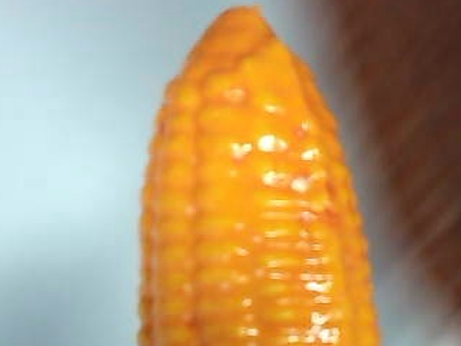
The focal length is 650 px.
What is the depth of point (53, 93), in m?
0.349
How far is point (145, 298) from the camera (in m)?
0.112
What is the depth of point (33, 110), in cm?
34.3
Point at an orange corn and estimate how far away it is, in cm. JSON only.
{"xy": [255, 313], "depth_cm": 10.2}
